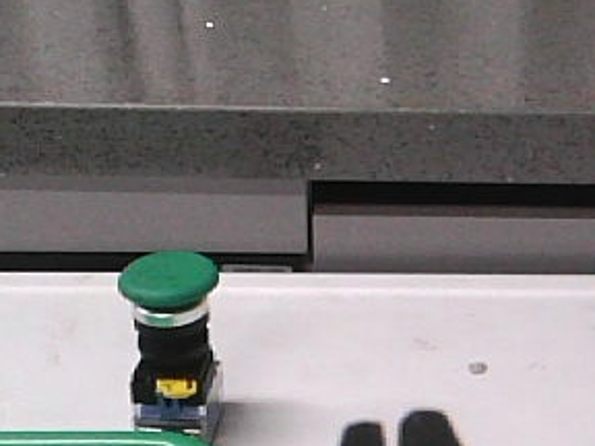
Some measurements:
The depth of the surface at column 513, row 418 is seventeen inches.
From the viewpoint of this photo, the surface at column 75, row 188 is twenty-two inches away.
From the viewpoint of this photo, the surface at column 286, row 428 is seventeen inches away.
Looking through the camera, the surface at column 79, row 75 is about twenty-three inches away.
